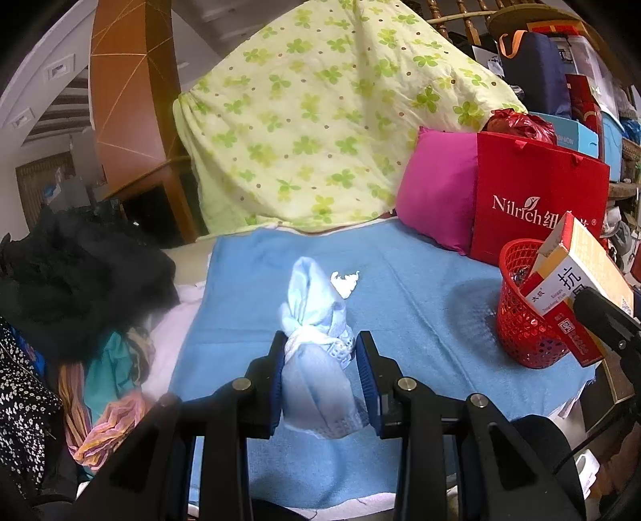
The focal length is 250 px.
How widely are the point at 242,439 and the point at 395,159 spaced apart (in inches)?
42.87

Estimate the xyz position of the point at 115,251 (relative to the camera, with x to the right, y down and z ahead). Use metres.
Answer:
(-0.531, -0.060, 0.471)

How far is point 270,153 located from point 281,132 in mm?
117

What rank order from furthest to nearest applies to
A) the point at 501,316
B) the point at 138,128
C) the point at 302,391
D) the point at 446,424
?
the point at 138,128
the point at 501,316
the point at 302,391
the point at 446,424

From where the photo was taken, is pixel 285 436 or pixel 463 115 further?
pixel 463 115

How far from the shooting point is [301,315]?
11.1 centimetres

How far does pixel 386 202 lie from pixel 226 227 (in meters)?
0.760

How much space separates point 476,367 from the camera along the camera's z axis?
1.038ft

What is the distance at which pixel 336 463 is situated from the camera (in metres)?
0.259

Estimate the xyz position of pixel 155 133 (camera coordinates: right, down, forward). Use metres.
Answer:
(-0.699, -0.600, 0.739)

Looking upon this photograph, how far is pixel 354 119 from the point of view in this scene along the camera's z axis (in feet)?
3.156

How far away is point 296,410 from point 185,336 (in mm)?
579

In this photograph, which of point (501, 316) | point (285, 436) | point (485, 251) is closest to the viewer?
point (285, 436)

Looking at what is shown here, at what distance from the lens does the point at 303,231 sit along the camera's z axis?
925 millimetres

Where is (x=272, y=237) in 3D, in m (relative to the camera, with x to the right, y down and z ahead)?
(-0.160, -0.124, 0.806)

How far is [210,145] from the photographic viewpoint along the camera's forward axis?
0.912 meters

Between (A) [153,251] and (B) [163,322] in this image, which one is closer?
(B) [163,322]

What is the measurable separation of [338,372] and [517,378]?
0.382 m

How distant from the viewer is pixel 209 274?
724 mm

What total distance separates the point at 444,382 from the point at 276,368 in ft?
1.092

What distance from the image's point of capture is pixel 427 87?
0.623 m

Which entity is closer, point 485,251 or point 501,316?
point 501,316

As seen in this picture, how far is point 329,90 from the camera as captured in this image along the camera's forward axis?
35.41 inches
